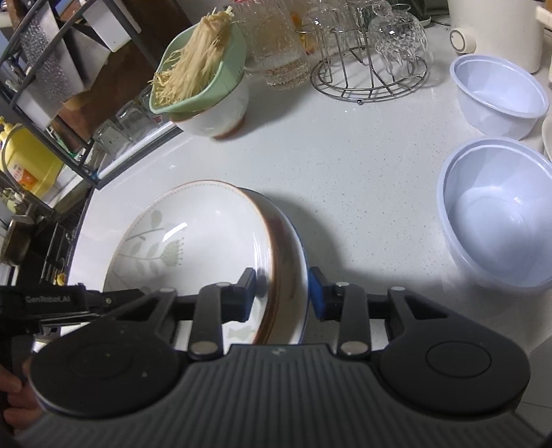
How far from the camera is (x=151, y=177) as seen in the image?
14.71 inches

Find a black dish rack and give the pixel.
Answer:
(44, 56)

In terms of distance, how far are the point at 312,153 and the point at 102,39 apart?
0.361 m

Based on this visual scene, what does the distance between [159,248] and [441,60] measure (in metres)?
0.431

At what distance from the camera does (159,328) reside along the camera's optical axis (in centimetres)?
6.2

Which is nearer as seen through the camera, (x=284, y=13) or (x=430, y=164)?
(x=430, y=164)

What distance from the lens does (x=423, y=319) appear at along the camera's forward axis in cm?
7.0

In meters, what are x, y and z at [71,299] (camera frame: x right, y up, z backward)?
(-0.146, -0.062, -0.128)

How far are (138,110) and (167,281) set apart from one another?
0.374 metres

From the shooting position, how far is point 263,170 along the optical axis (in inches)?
10.86

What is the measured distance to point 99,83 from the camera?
363 millimetres

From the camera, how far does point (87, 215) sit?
0.425m

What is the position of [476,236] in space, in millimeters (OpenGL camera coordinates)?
(150, -19, -151)

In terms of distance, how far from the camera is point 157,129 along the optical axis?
441mm

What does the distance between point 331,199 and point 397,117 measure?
0.125 meters

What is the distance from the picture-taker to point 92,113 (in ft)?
1.345

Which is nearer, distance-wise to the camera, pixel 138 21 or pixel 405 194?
pixel 405 194

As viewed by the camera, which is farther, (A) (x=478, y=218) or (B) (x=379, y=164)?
(B) (x=379, y=164)

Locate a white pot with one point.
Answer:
(497, 27)
